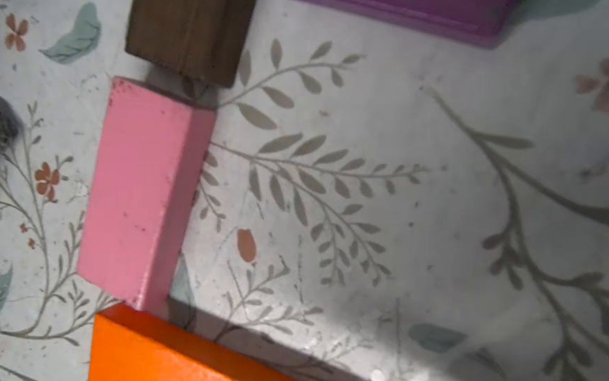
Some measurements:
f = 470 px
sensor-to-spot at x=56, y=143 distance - 164 mm
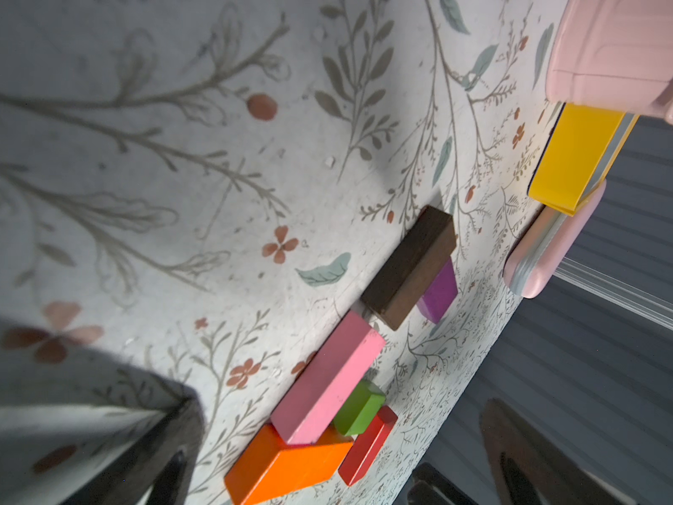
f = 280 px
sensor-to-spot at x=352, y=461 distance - 234 mm
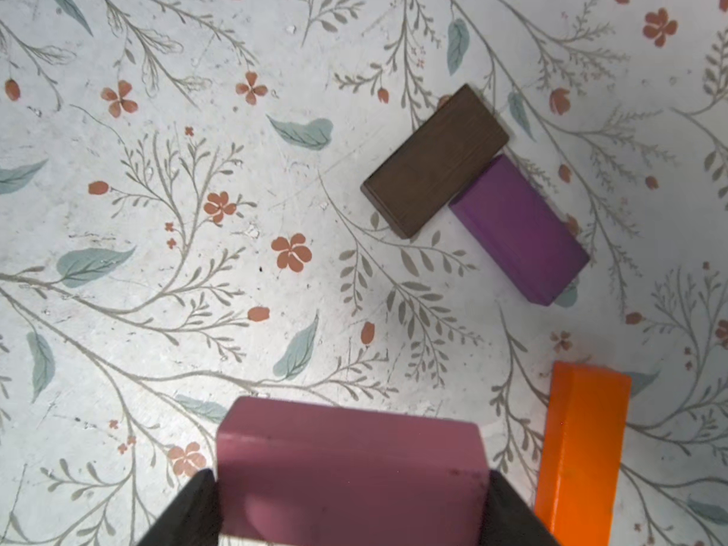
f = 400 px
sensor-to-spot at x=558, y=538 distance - 183 mm
